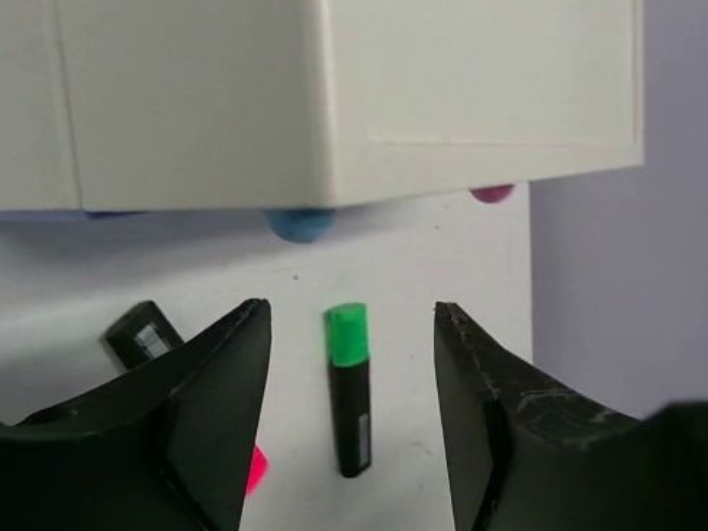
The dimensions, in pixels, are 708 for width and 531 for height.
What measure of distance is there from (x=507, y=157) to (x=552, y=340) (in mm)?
538

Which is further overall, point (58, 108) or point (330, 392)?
point (330, 392)

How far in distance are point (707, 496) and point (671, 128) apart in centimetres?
59.4

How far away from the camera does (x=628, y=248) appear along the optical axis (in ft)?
1.88

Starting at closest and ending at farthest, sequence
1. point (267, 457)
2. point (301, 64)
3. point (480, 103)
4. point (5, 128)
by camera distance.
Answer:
1. point (301, 64)
2. point (480, 103)
3. point (5, 128)
4. point (267, 457)

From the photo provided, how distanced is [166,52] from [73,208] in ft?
0.17

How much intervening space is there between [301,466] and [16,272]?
0.615 ft

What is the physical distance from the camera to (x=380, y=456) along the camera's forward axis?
1.267 ft

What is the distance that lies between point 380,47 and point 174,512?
0.266 ft

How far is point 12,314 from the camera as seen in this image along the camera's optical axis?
0.665 ft

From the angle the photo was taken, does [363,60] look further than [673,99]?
No

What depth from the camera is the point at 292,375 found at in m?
0.32

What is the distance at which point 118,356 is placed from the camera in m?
0.23

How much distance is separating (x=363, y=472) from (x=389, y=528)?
75 mm

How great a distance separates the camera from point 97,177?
0.13 meters

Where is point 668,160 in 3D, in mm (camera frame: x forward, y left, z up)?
(540, -306, 102)

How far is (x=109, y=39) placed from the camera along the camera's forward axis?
0.12 meters

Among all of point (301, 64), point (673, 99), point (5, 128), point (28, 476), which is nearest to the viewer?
point (28, 476)

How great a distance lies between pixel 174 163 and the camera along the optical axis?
0.11 metres

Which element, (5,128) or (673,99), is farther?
(673,99)

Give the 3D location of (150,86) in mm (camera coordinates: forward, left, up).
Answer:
(114, 41, 36)

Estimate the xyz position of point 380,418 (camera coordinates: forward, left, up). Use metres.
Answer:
(0.384, -0.018, -0.103)

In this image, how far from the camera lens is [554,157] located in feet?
0.57
